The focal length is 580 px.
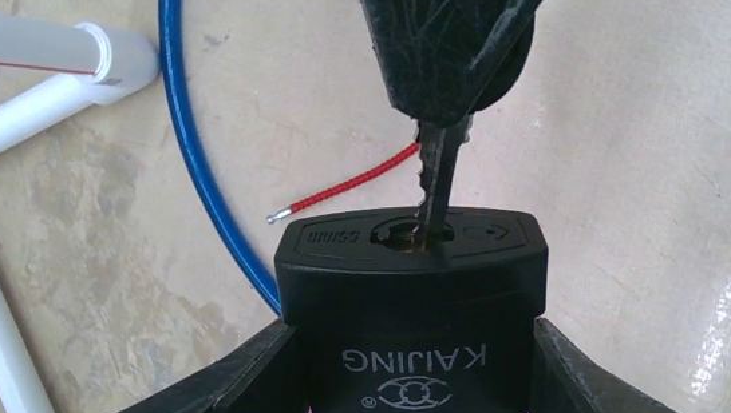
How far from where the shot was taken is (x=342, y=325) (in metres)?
0.118

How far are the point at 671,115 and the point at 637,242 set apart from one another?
0.069 m

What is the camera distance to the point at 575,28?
0.293m

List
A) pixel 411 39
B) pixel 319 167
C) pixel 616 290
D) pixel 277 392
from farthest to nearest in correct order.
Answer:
pixel 319 167 → pixel 616 290 → pixel 277 392 → pixel 411 39

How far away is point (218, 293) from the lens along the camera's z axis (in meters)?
0.396

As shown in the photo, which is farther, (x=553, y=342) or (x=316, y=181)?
(x=316, y=181)

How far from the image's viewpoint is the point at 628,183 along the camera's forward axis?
0.956 feet

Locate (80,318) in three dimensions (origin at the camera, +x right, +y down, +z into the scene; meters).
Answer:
(-0.202, 0.082, 0.443)

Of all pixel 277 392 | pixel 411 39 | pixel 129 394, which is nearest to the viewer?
pixel 411 39

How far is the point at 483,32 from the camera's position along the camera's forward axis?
0.291 feet

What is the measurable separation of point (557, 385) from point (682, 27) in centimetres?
25.0

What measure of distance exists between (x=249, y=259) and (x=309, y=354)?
26.0 cm

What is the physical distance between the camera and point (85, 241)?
43.2 centimetres

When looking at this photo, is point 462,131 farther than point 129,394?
No

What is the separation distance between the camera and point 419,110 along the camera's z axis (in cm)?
9.7

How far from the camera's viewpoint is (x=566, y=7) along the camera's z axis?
29.3 centimetres

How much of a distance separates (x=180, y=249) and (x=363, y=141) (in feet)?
0.493

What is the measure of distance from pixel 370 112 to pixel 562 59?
0.113m

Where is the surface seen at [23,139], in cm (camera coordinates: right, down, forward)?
(-22.5, -4.4, 42.0)

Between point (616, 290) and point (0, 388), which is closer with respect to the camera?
point (616, 290)

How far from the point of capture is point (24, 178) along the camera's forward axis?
17.51 inches

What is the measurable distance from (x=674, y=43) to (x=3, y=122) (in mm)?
409

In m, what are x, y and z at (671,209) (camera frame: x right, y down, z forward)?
(0.162, 0.001, 0.284)
